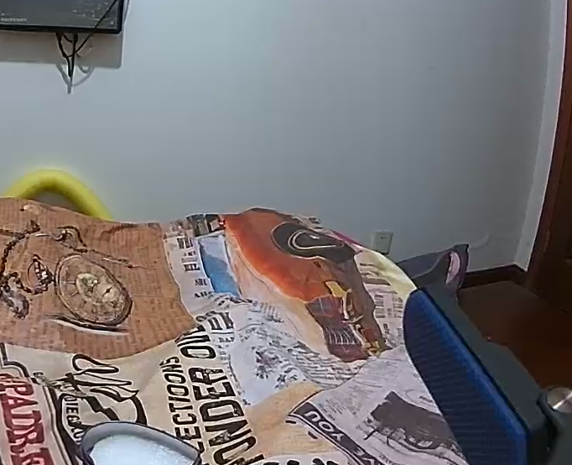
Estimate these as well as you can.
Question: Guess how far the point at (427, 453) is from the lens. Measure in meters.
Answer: 0.45 m.

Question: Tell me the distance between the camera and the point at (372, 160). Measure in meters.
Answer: 1.89 m.

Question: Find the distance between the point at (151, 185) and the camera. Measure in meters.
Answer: 1.61 m.

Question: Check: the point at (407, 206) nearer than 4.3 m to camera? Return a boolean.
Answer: True

